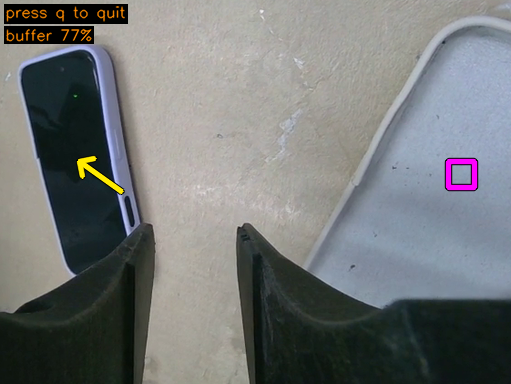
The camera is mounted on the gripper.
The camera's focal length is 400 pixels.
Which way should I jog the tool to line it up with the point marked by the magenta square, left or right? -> right
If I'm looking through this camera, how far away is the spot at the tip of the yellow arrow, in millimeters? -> 242
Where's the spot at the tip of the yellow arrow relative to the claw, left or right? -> left
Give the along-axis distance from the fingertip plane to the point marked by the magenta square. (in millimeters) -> 17
